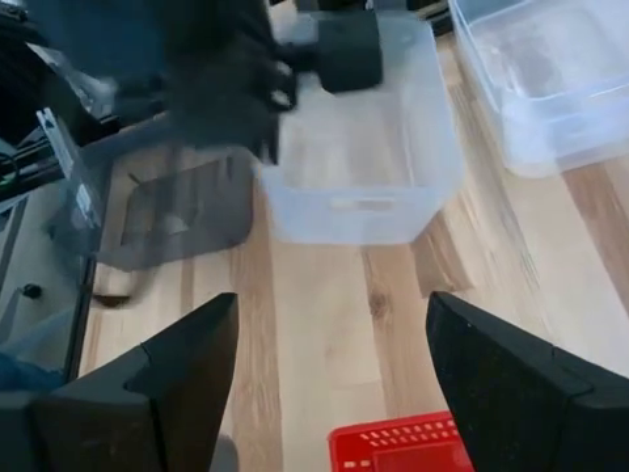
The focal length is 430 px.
Operator: Which lies at the greater depth: the surface at (17, 293) or the surface at (172, 43)?
Robot: surface at (17, 293)
Operator: What is the distance between the camera and the surface at (440, 274) (cm)? Leave out the unit.
Robot: 36.0
Operator: Identify the one closer to the camera: the surface at (461, 275) or the surface at (16, 260).
Robot: surface at (461, 275)
Operator: What's the depth to the surface at (606, 303) (cm)? Leave out the unit.
Robot: 31.0
Operator: In the actual world, the surface at (440, 274) is how far from the surface at (16, 260) (cm)? Leave out the unit.
Robot: 223.8
